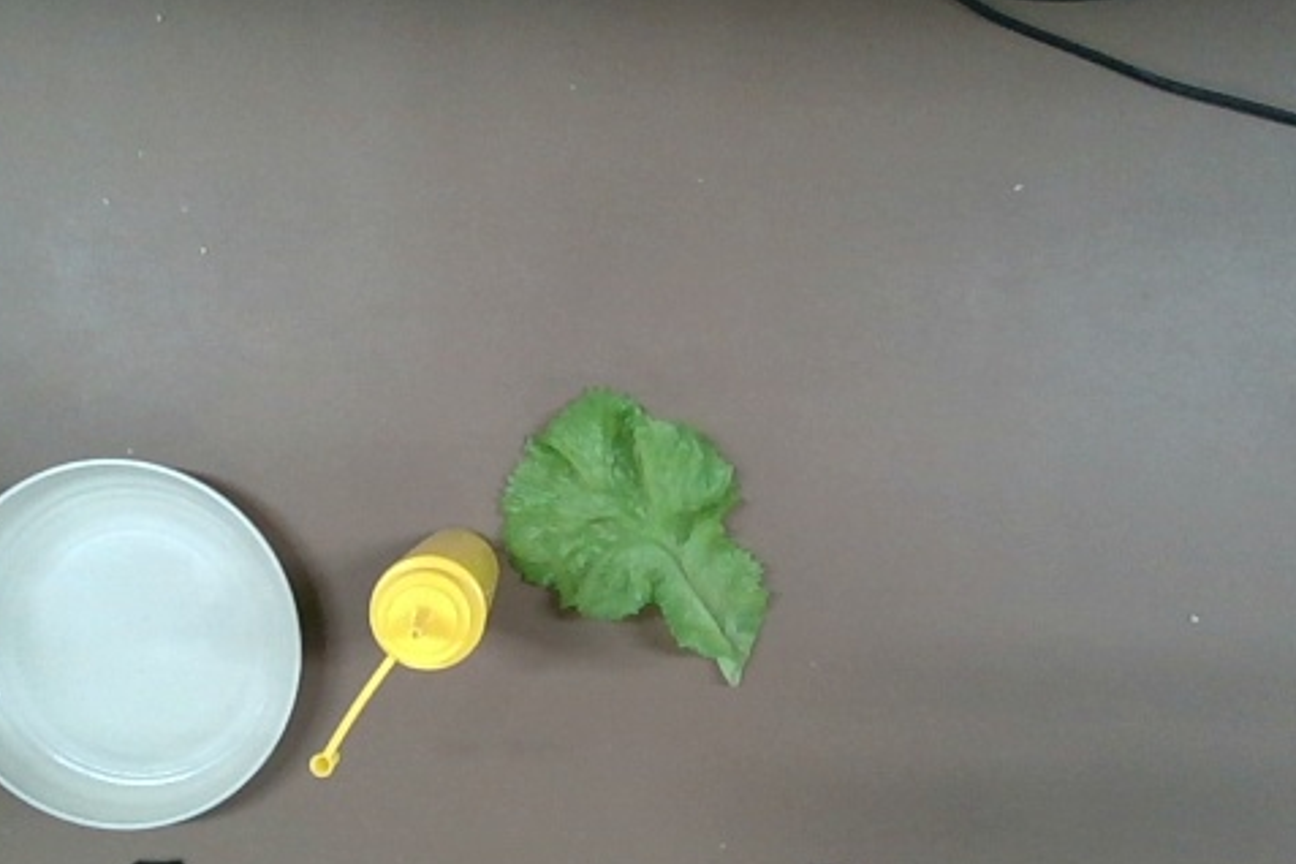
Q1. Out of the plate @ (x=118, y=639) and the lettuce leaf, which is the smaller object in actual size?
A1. lettuce leaf

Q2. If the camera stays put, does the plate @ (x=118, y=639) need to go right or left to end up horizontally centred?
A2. right

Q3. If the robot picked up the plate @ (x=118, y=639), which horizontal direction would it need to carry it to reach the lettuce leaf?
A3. right

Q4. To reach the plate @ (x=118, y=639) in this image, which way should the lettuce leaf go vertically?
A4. down

